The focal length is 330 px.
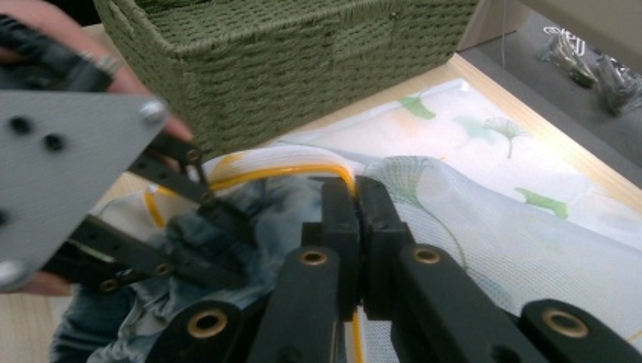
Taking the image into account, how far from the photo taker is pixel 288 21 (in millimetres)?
248

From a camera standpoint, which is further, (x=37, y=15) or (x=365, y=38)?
(x=365, y=38)

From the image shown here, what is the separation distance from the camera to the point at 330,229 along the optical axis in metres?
0.08

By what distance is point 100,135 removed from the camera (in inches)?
3.67

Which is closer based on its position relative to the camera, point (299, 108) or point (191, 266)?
point (191, 266)

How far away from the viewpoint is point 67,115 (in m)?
0.09

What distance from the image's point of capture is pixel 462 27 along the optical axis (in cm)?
41.7

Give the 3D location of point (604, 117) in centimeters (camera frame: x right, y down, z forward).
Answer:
(136.8, -30.9, 157.0)

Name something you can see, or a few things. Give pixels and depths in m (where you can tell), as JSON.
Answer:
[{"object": "mesh", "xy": [491, 227]}, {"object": "basket wall", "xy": [288, 52], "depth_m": 0.269}]

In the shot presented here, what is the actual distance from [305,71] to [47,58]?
221 millimetres

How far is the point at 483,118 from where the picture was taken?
401mm

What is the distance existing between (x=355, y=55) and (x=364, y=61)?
1.9cm

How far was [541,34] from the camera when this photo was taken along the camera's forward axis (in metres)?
1.94

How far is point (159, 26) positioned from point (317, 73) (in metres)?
0.24

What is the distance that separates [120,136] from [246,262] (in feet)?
0.35

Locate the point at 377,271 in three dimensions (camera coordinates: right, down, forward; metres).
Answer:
(0.014, 0.022, 0.079)

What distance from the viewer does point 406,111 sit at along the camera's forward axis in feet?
1.27

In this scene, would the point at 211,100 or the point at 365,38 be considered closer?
the point at 211,100
